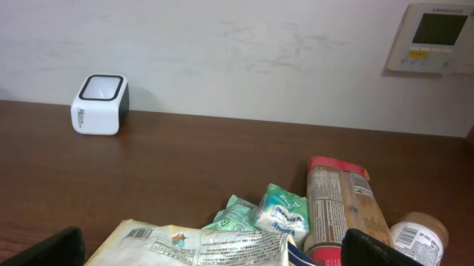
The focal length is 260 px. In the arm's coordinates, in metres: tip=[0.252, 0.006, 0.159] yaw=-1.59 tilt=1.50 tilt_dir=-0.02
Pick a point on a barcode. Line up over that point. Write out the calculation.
Barcode: pixel (406, 236)
Spot straight below the gripper: below the picture
Error right in the picture ≈ 0.211 m
Error up in the picture ≈ 0.131 m
Picture right, in the arm's axes = (cos(yaw), sin(yaw)) = (cos(-1.59), sin(-1.59)) = (-0.019, -1.000)
Picture up, in the arm's axes = (-sin(yaw), cos(yaw)) = (1.000, -0.019)
Move = error right × picture right + error up × picture up = 0.211 × (-0.019, -1.000) + 0.131 × (1.000, -0.019) = (0.127, -0.213) m
Target = tip + move = (0.252, 0.006) + (0.127, -0.213) = (0.379, -0.207) m
Length of the move = √(0.127² + (-0.213)²) = 0.248 m
Already lined up (within 0.02 m)? 0.248 ≥ 0.02, so no
